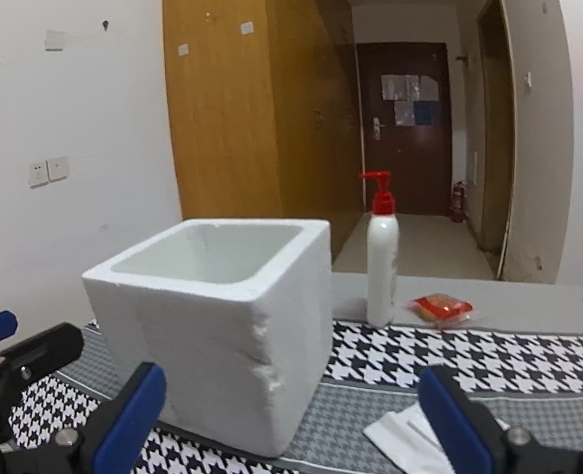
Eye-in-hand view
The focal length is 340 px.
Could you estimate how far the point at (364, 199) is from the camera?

3.94 m

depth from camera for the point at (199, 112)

1.53 m

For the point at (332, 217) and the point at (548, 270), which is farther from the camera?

The point at (332, 217)

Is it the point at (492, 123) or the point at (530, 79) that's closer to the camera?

The point at (530, 79)

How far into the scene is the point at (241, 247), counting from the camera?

0.37 m

